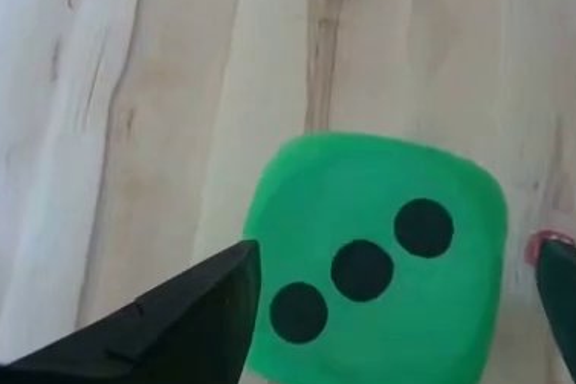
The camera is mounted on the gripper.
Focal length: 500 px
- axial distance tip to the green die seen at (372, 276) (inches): 1.0
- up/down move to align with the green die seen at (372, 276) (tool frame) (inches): 0.8 down
